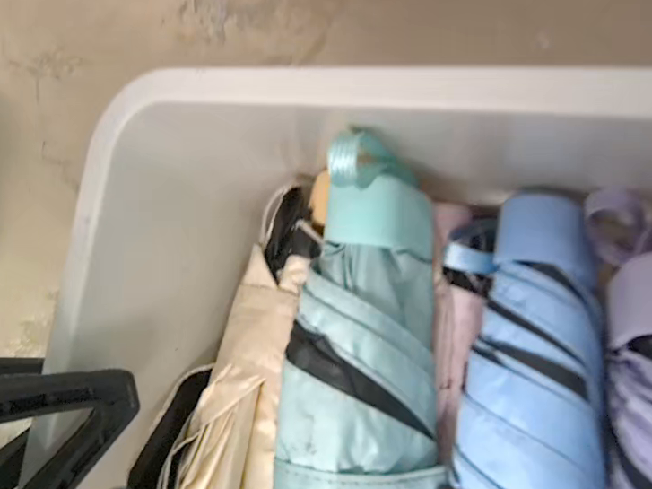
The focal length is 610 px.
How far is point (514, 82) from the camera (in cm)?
16.4
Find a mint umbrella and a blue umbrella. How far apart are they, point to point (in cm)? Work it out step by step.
Mint umbrella: at (359, 401), depth ≈ 18.9 cm
Blue umbrella: at (535, 382), depth ≈ 18.7 cm
Difference across the image ≈ 5.5 cm
Depth difference = 18.9 − 18.7 = 0.2 cm
Straight-line distance = √(difference across the image² + depth difference²) = √(5.5² + 0.2²) = 5.5 cm
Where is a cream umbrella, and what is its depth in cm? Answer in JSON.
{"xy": [229, 401], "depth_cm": 23.2}
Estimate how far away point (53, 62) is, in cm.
47.0
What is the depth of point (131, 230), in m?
0.23
